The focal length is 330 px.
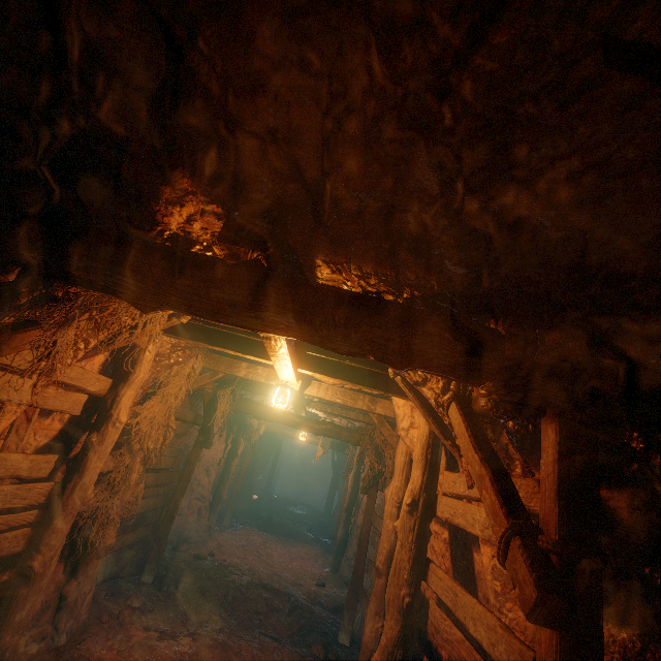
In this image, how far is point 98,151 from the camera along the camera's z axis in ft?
6.81

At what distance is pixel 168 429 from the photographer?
17.8 feet

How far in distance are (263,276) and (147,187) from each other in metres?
1.23

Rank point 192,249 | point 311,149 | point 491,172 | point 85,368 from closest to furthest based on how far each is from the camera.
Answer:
point 491,172 → point 311,149 → point 192,249 → point 85,368

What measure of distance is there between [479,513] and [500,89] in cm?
315

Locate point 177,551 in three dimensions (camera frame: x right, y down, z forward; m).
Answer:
(-4.08, 5.86, 8.79)

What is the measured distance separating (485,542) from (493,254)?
269 centimetres

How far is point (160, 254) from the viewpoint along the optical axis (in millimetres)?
1878

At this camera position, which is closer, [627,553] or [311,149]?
[311,149]

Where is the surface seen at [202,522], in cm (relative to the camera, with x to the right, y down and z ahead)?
(-390, 586, 1010)

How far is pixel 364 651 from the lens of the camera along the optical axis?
438 centimetres

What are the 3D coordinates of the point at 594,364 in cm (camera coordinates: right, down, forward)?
(135, 17, 169)

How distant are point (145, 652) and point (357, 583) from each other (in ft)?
12.8

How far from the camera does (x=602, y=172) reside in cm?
144

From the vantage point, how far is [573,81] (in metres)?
1.17

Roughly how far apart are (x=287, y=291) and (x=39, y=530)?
4.46 m

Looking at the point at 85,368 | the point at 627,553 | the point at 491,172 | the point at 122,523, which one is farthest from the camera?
the point at 122,523

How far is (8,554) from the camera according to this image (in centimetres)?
354

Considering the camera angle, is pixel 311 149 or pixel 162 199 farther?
pixel 162 199

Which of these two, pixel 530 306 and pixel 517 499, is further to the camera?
pixel 530 306

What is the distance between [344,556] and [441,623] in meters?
8.08

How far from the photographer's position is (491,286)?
229cm

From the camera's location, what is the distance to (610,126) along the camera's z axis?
4.16 ft
